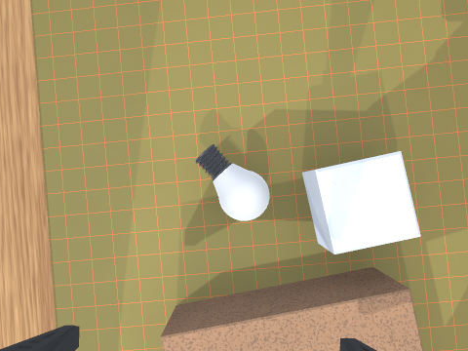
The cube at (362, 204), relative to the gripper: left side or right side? Right
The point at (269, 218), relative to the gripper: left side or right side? Right
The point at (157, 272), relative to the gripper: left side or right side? Left
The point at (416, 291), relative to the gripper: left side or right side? Right
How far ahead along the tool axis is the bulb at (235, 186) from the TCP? ~4.7 centimeters
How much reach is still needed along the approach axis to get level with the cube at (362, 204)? ~3.3 centimeters
